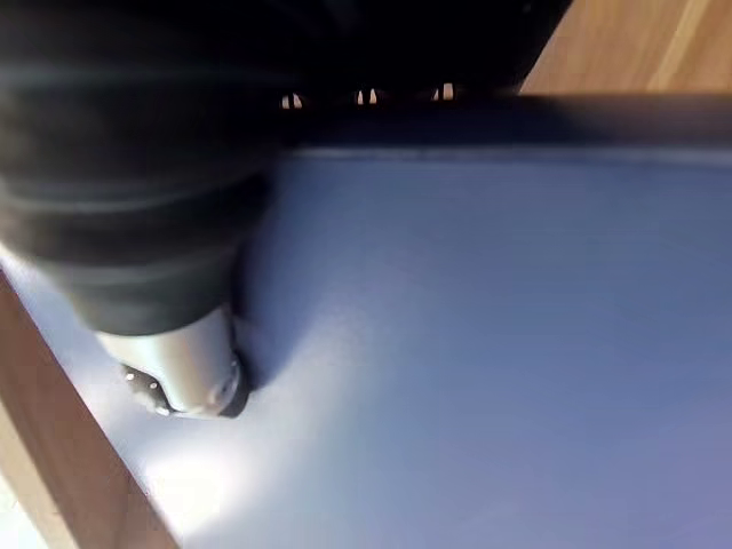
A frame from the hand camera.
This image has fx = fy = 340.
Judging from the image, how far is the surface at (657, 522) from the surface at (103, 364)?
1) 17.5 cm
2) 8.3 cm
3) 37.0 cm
1

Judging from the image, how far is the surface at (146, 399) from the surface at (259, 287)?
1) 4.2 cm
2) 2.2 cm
1

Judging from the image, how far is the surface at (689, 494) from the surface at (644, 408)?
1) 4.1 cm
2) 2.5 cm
2

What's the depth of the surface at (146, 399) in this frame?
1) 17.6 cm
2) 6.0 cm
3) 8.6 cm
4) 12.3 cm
3

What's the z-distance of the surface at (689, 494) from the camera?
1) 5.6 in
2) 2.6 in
2

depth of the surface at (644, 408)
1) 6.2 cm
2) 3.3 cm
1

